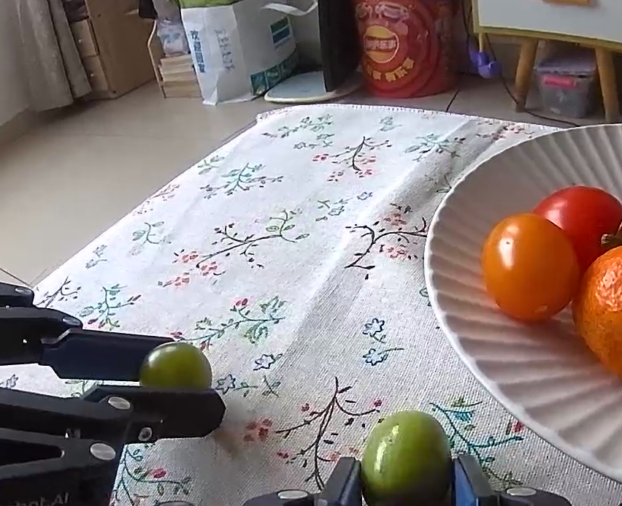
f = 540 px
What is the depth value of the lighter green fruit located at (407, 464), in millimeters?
About 126 millimeters from the camera.
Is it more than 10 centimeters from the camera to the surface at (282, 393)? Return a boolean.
True
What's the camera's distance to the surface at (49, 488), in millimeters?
Estimated at 108 millimeters.
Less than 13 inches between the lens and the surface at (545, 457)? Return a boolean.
True
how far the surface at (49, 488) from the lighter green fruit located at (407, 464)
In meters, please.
About 0.089 meters, straight-line.
